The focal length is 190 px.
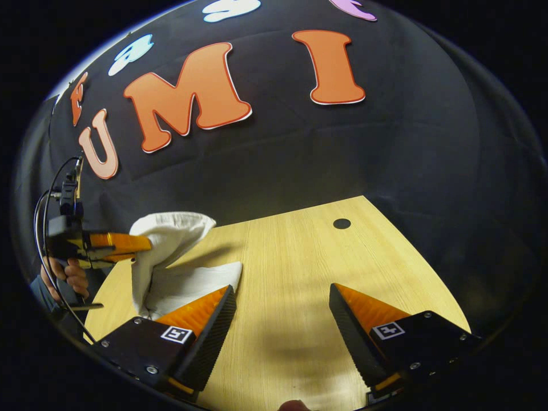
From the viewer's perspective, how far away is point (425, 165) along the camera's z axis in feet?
1.290

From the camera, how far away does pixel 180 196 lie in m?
0.570

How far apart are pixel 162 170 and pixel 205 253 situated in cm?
33.5

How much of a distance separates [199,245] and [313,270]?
16.14 inches

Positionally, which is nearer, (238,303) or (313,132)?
(238,303)

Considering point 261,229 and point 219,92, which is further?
point 261,229

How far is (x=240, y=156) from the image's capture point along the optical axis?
488 mm

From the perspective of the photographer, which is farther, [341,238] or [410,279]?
[341,238]

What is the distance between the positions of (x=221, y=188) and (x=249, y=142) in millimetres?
190

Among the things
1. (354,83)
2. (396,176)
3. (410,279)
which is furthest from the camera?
(396,176)

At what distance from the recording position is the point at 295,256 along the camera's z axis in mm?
446

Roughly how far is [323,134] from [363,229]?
314 mm

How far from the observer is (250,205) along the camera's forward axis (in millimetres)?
605

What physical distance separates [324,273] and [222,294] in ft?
0.992

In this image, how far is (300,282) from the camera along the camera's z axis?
0.367 meters

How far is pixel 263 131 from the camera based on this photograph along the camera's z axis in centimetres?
44.1

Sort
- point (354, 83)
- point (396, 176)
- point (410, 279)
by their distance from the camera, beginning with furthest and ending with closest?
point (396, 176)
point (354, 83)
point (410, 279)

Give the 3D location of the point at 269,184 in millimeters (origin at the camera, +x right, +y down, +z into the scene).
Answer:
(-13, -72, 553)

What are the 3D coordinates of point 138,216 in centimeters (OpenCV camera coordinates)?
(-58.5, 5.0, 63.0)

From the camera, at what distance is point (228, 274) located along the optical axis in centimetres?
41.1

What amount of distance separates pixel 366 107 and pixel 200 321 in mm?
566

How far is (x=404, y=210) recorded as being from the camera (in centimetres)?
51.5

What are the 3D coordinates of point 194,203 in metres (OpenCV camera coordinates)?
(-0.273, -0.009, 0.591)
